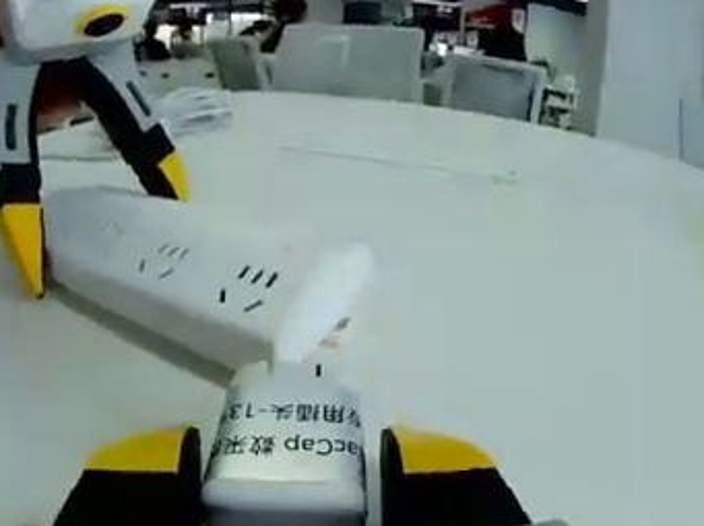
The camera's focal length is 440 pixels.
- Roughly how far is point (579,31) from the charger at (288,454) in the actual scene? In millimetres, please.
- 5600 millimetres
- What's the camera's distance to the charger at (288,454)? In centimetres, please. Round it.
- 9 centimetres
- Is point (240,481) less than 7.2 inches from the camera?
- Yes
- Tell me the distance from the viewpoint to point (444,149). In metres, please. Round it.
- 0.55 metres
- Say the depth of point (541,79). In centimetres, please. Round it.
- 166 centimetres
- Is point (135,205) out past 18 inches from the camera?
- No
